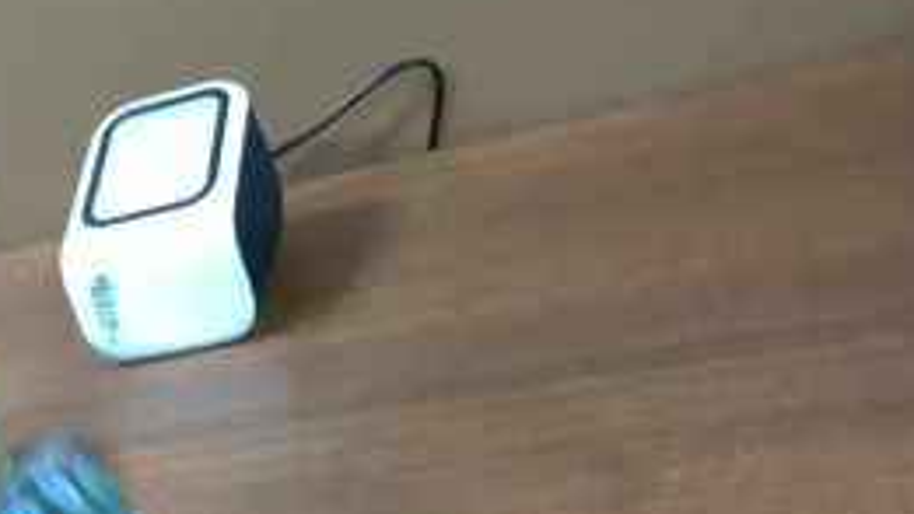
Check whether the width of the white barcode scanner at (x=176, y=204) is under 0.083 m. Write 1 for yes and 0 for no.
0
